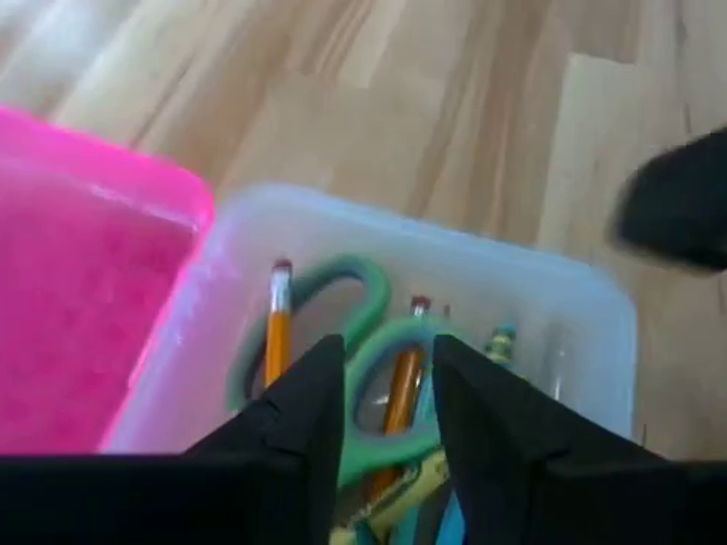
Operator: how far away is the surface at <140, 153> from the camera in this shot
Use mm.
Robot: Its depth is about 218 millimetres.
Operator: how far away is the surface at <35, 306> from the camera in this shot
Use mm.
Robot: Its depth is about 181 millimetres.
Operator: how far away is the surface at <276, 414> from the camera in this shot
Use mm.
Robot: Its depth is about 68 millimetres.
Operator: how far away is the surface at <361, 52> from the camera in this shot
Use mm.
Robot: Its depth is about 250 millimetres.
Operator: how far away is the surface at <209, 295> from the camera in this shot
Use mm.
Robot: Its depth is about 184 millimetres.
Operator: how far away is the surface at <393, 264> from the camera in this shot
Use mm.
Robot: Its depth is about 194 millimetres.
